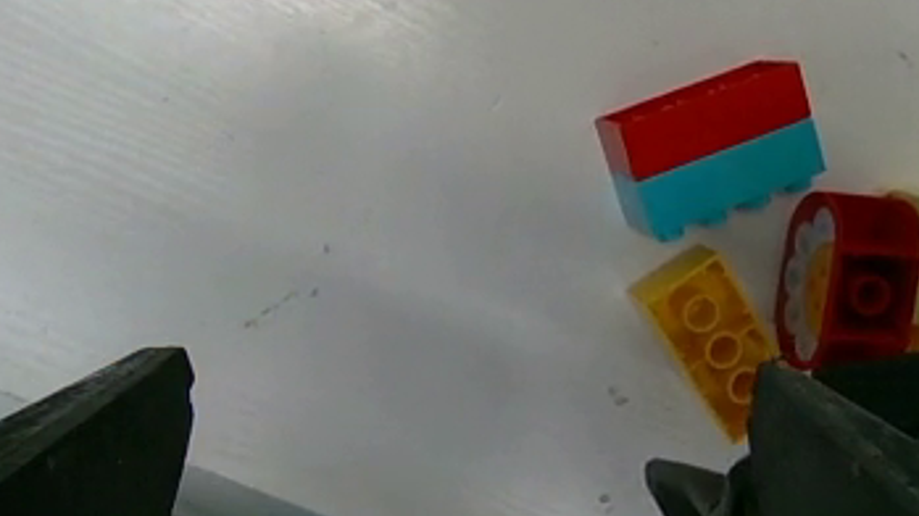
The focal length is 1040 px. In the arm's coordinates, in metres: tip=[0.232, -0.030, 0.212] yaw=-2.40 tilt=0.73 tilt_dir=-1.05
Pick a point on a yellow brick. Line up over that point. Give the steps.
Yellow brick: pixel (696, 306)
Where the gripper would land: (371, 209)
Error right in the image: about 0.110 m
Error up in the image: about -0.034 m
Image right, in the arm's axes = (cos(yaw), sin(yaw)) = (cos(-2.40), sin(-2.40)) = (-0.737, -0.675)
Image up, in the arm's axes = (-sin(yaw), cos(yaw)) = (0.675, -0.737)
Move = error right * image right + error up * image up = 0.110 * (-0.737, -0.675) + (-0.034) * (0.675, -0.737) = (-0.104, -0.049) m
Target = tip + move = (0.232, -0.030) + (-0.104, -0.049) = (0.128, -0.079) m
Length of the move = sqrt((-0.104)^2 + (-0.049)^2) = 0.115 m
Already lined up (within 0.02 m)? 0.115 >= 0.02, so no
